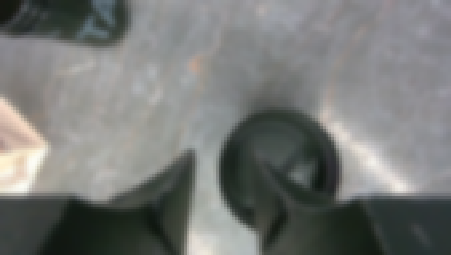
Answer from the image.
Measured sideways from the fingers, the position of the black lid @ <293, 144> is 55 mm to the right.
